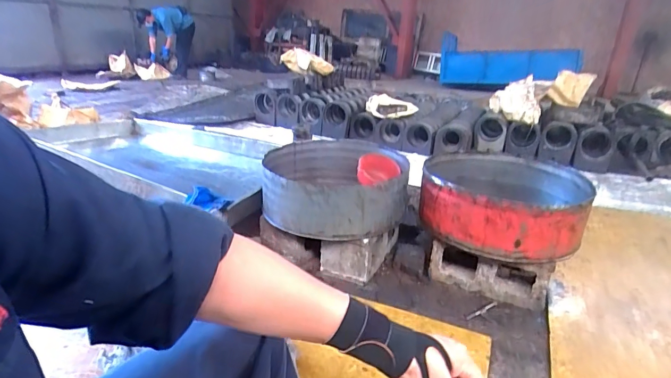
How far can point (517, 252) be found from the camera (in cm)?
120.4

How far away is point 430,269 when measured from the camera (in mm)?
1424

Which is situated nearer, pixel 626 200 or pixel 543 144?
pixel 626 200

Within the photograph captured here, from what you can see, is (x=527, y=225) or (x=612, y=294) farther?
(x=612, y=294)

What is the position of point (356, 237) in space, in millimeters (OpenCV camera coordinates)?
(70, 163, 1333)

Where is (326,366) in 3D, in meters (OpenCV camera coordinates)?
(-0.024, 0.479, 1.080)

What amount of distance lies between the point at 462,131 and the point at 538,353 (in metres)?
1.920

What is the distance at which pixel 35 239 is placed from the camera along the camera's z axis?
9.00 inches

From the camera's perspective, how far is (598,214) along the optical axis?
6.325 feet

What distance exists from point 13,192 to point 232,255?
0.168 metres

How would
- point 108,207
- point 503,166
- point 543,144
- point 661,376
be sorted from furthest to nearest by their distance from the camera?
1. point 543,144
2. point 503,166
3. point 661,376
4. point 108,207

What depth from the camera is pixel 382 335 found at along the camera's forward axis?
0.388 m

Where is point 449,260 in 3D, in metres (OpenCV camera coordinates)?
(0.421, 0.265, 1.478)

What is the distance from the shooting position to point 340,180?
70.64 inches

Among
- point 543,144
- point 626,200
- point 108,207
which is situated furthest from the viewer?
point 543,144

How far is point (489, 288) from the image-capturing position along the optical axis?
4.378ft

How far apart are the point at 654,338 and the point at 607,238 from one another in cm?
63.3

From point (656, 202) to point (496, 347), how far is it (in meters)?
1.608

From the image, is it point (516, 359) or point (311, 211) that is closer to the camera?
point (516, 359)

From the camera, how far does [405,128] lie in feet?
9.522

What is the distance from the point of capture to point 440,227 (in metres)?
1.293

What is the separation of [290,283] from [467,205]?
953 millimetres

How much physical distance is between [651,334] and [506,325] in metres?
0.421
